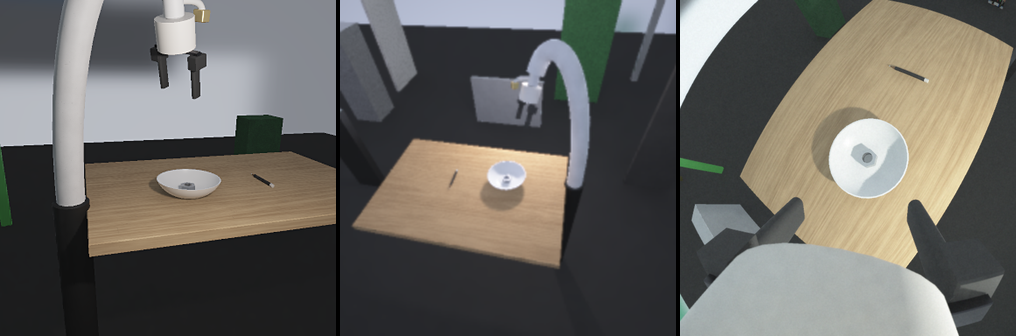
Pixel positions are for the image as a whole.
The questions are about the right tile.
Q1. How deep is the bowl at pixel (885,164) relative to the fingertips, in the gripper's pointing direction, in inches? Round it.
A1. 11 in.

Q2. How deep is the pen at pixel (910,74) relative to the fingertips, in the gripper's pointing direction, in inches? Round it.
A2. 14 in.

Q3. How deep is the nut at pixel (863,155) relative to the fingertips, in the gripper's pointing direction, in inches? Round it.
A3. 12 in.

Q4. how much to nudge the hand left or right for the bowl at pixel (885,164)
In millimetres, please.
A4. Right 46 mm.

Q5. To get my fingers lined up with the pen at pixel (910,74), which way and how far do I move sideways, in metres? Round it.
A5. Right 0.12 m.

